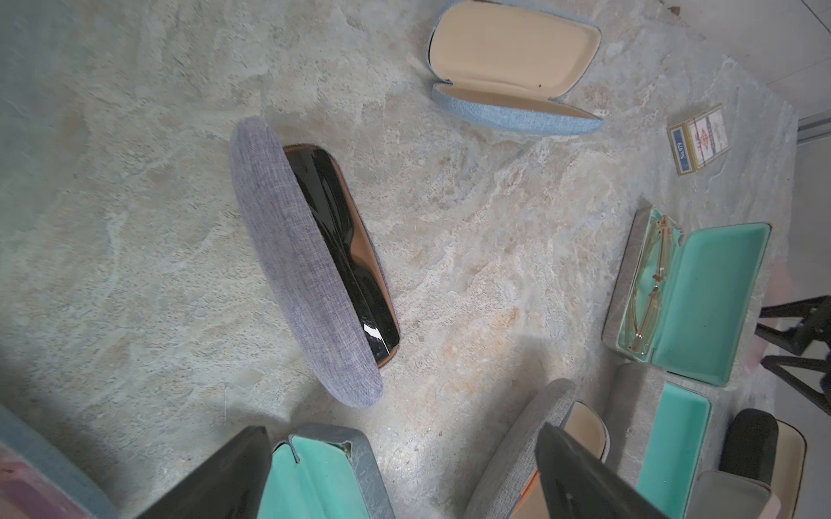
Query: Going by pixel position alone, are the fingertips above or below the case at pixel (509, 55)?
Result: below
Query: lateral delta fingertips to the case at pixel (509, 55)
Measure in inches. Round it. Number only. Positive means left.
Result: -4
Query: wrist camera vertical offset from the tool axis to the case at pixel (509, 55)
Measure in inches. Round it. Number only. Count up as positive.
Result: +5
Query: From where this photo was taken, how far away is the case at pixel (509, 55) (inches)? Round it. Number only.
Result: 10
